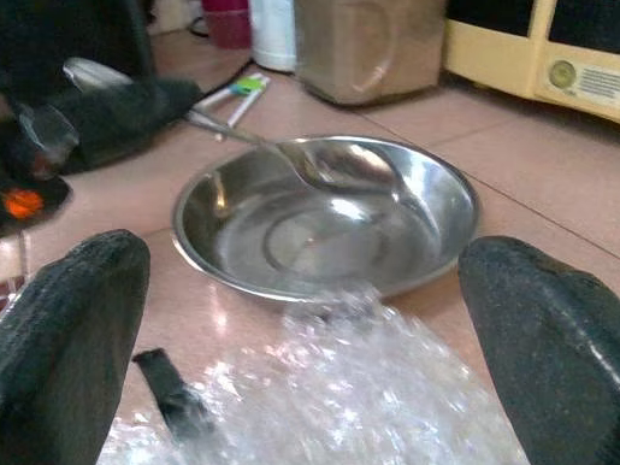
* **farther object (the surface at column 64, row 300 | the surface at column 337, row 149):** The surface at column 337, row 149
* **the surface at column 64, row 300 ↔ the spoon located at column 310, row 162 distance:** 26.4 centimeters
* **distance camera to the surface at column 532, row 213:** 29.2 centimeters
